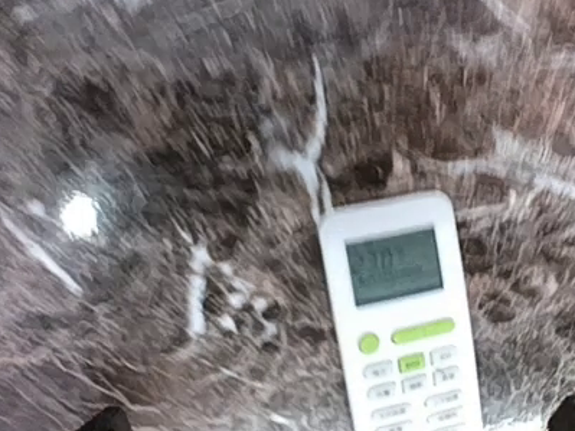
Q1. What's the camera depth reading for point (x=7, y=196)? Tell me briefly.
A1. Somewhere near 8.0 in.

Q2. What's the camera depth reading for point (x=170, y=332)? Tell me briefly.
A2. Somewhere near 8.0 in.

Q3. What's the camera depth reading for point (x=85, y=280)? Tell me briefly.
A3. Somewhere near 8.0 in.

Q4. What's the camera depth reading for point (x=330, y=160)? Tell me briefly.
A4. Somewhere near 8.2 in.

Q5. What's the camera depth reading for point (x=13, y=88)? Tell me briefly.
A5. Somewhere near 8.0 in.

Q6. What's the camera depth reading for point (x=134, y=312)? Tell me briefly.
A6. Somewhere near 8.0 in.

